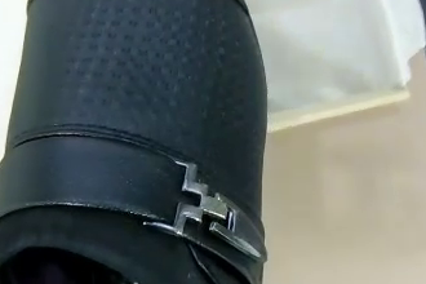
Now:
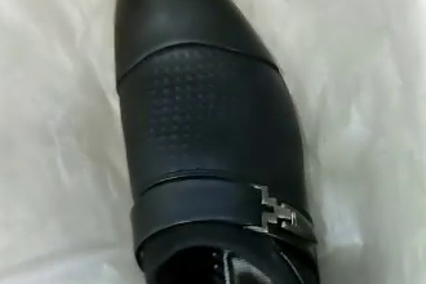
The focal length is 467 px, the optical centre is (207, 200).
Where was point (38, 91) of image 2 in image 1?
out of view
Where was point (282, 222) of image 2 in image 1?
moved
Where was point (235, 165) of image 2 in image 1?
moved
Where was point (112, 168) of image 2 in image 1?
out of view
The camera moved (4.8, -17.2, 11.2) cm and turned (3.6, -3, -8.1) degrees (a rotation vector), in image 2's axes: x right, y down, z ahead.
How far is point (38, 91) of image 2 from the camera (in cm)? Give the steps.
Match in image 1: out of view, so can't triangulate
Depth by eye ≈ 23.1 cm
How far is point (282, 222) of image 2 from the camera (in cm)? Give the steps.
Match in image 1: it moved, so can't triangulate
Depth by eye ≈ 20.2 cm
